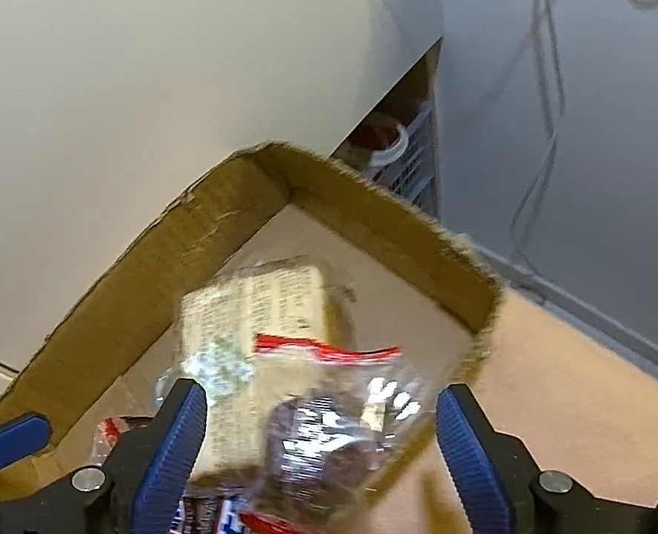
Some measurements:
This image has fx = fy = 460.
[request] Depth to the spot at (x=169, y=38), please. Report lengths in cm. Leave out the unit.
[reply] 27.7
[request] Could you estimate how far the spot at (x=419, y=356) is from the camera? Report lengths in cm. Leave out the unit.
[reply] 23.0
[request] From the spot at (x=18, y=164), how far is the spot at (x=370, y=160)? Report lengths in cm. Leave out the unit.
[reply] 47.9
